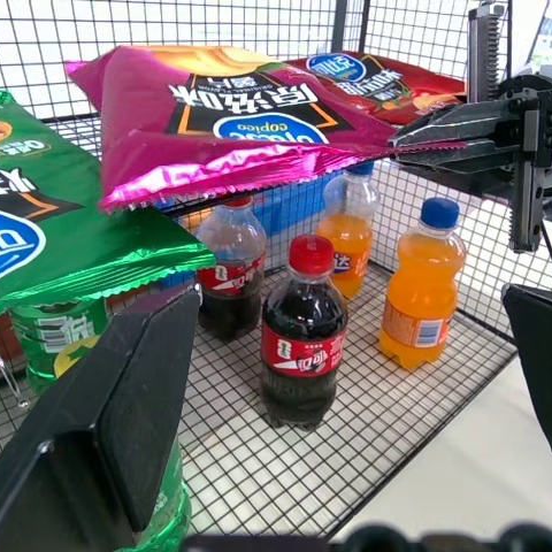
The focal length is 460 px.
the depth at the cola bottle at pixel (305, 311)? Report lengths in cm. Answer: Around 29.8 centimetres.
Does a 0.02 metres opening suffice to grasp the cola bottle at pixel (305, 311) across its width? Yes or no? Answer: No.
